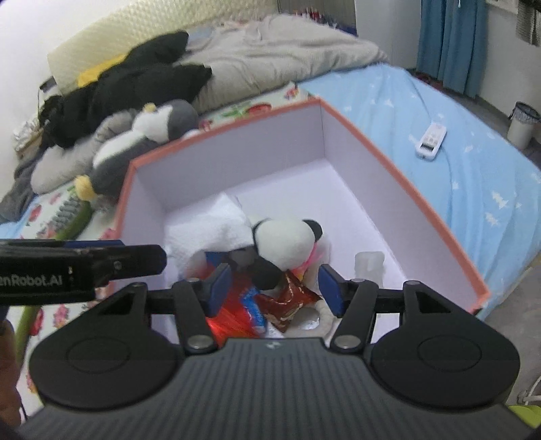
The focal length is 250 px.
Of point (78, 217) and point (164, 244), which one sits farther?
point (78, 217)

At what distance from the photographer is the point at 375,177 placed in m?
0.268

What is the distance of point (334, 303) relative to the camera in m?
0.108

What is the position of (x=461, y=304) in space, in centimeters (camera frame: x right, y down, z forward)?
(15.5, 7.7, 15.5)

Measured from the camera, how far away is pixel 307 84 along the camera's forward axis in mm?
634

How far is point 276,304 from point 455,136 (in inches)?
19.20

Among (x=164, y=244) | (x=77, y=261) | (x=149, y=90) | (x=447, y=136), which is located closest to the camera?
(x=77, y=261)

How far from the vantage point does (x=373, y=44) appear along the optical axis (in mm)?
747

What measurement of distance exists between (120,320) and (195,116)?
521mm

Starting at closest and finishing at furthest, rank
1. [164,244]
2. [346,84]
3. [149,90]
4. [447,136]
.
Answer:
[164,244], [447,136], [149,90], [346,84]

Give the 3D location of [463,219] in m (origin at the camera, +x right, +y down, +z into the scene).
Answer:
(0.271, 0.012, 0.284)

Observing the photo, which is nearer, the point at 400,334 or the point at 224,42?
the point at 400,334

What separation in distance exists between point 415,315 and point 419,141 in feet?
1.422

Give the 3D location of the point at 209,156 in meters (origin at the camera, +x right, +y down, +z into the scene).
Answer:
(-0.097, -0.083, 0.365)

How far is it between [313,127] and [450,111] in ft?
1.363

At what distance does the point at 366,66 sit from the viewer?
69.2 cm

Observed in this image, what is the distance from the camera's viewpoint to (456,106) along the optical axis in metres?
0.499

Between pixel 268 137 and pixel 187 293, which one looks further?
pixel 268 137

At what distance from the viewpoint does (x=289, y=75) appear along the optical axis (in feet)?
2.099

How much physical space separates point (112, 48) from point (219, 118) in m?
1.565

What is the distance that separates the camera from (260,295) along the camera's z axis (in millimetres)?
245

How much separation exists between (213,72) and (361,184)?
0.511 meters

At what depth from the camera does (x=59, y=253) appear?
6.9 centimetres
